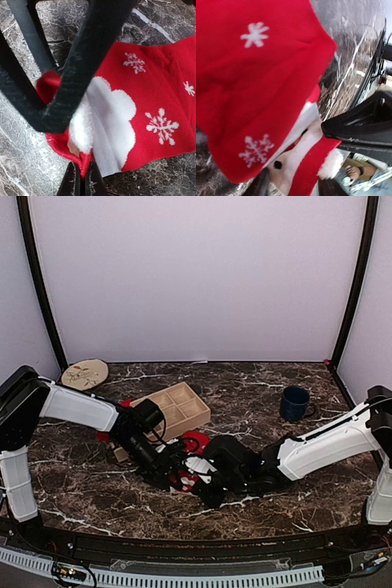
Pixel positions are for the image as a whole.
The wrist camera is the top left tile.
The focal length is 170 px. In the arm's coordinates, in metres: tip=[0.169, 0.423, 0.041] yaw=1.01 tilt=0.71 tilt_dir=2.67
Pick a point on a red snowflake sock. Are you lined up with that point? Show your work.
Red snowflake sock: pixel (162, 100)
Going straight down, the gripper lands at: (86, 153)
Offset right in the image ≈ 0.051 m
Offset up in the image ≈ 0.036 m
Image right, in the arm's axes = (cos(yaw), sin(yaw)) = (cos(1.01), sin(1.01)) = (0.532, 0.847)
Image up, in the arm's axes = (-sin(yaw), cos(yaw)) = (-0.847, 0.532)
Move = offset right × image right + offset up × image up = 0.051 × (0.532, 0.847) + 0.036 × (-0.847, 0.532) = (-0.003, 0.062) m
Target = tip + move = (0.169, 0.423) + (-0.003, 0.062) = (0.166, 0.485) m
Distance to move = √((-0.003)² + 0.062²) = 0.062 m
Lined up (within 0.02 m)? 0.062 ≥ 0.02, so no
